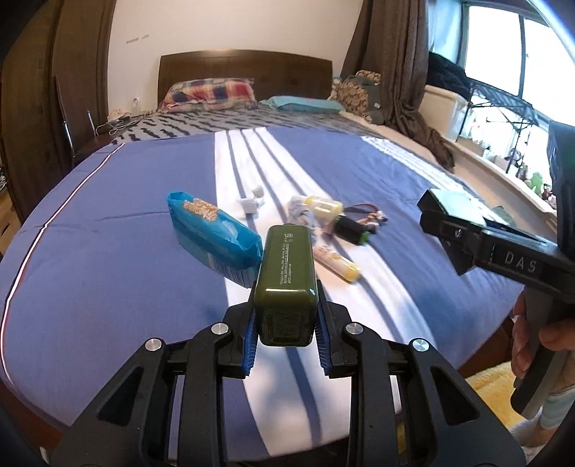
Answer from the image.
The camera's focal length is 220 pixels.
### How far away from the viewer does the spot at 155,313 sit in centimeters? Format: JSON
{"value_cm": 18.6}

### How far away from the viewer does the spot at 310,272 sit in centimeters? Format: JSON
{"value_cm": 9.4}

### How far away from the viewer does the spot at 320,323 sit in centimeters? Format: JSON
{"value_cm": 8.1}

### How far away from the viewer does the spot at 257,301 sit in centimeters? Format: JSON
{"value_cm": 8.4}

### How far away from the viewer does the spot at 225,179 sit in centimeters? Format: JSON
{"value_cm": 43.5}

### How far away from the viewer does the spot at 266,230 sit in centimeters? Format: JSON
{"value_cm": 31.2}

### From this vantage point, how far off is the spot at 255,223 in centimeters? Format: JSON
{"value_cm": 32.2}

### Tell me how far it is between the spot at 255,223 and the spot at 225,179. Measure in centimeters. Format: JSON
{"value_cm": 16.9}

